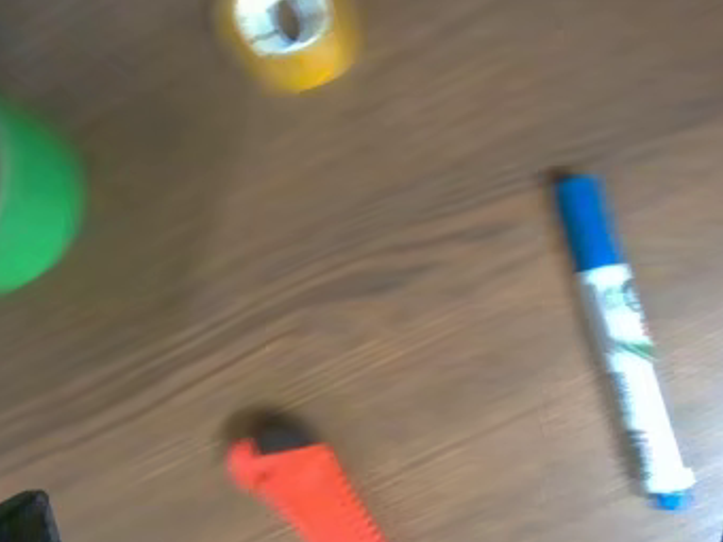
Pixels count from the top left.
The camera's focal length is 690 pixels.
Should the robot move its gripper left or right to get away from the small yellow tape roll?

Right

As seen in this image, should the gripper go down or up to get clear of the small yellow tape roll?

Down

